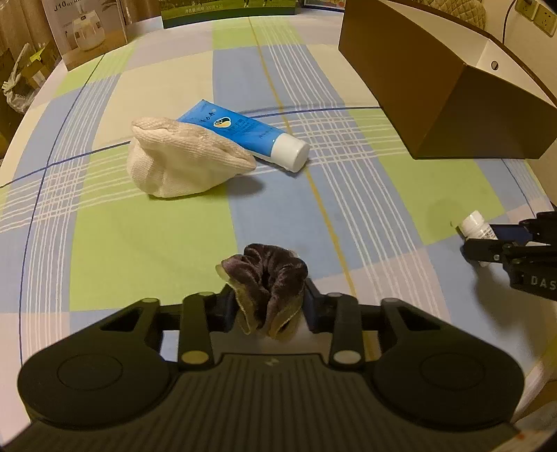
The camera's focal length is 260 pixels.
(1) The point at <198, 135> or the point at <127, 337>, farther from camera?
Solution: The point at <198, 135>.
(2) dist the point at <385, 221> to the point at <198, 135> (millimeters)?
Solution: 157 millimeters.
(3) I need to know if the point at <138, 186> is closer than 260 millimeters to the camera. Answer yes or no.
Solution: Yes.
(4) Give the depth of the point at <166, 32> relative to the camera. Measure in millimeters.
Solution: 372 millimeters.
(5) is the camera less than 90 millimeters away from the point at <375, 272>
Answer yes or no.
Solution: No.
